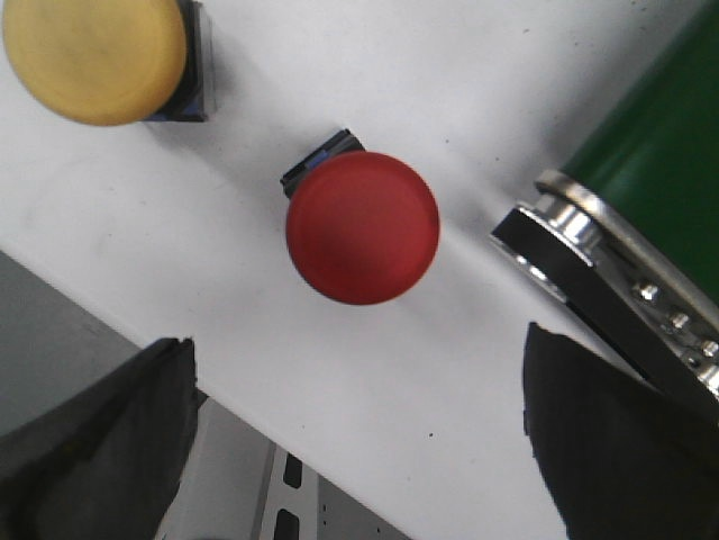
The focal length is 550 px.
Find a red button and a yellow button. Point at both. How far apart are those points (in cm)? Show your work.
Red button: pixel (363, 216), depth ≈ 13.3 cm
Yellow button: pixel (103, 61), depth ≈ 12.0 cm
Offset across the image ≈ 6.5 cm
Depth offset = 13.3 - 12.0 = 1.3 cm
Straight-line distance = √(offset across the image² + depth offset²) = √(6.5² + 1.3²) = 6.6 cm
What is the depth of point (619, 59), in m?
0.206
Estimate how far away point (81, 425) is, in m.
0.073
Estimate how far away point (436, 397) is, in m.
0.229
